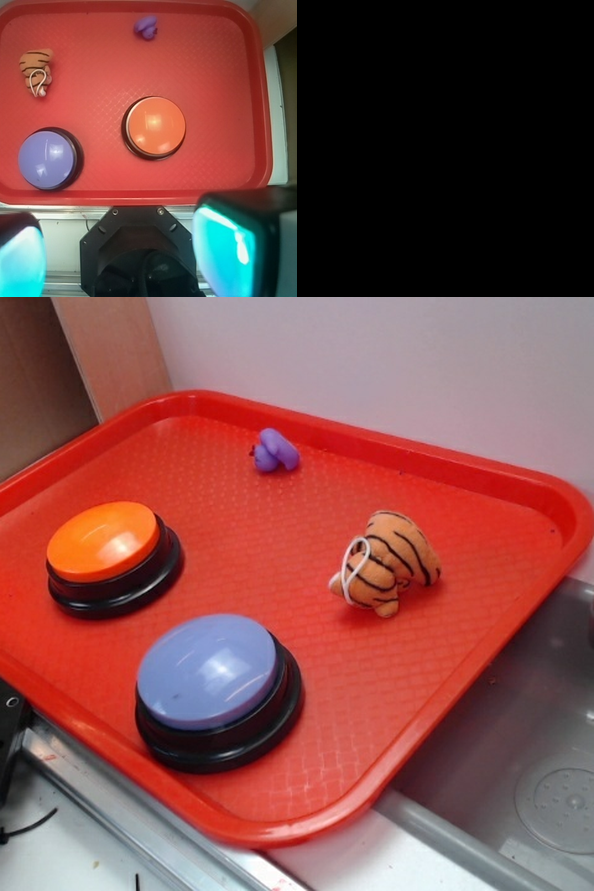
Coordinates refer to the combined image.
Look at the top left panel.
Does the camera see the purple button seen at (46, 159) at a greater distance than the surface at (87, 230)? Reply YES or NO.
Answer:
NO.
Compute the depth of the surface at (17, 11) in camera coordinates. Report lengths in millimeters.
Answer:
It's about 269 millimeters away.
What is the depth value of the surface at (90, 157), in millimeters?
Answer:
Roughly 275 millimeters.
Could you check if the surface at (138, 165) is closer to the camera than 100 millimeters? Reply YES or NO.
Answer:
NO.
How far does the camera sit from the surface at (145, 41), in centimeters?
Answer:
The camera is 29.8 centimeters from the surface at (145, 41).
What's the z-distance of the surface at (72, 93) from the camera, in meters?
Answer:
Roughly 0.277 meters from the viewpoint.
